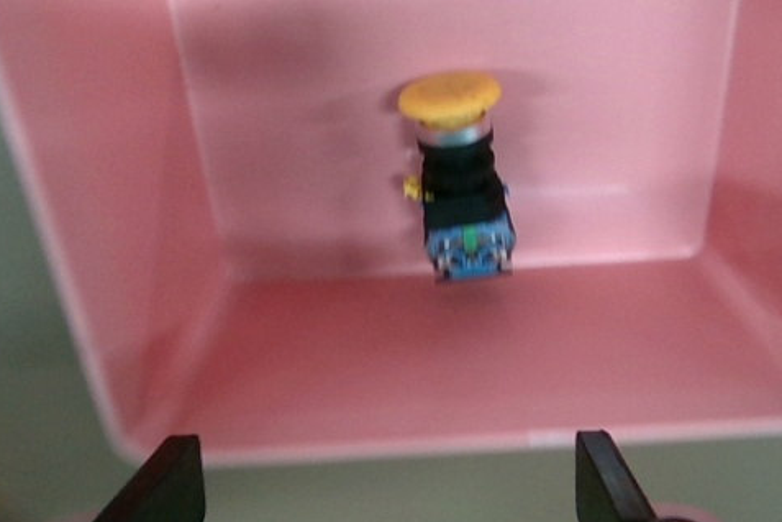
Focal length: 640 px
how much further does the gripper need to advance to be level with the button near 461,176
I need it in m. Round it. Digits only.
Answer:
0.08
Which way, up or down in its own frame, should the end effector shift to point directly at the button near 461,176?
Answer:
up
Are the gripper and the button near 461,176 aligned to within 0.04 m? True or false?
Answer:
false
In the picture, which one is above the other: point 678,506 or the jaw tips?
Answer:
the jaw tips
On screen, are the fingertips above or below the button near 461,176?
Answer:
below
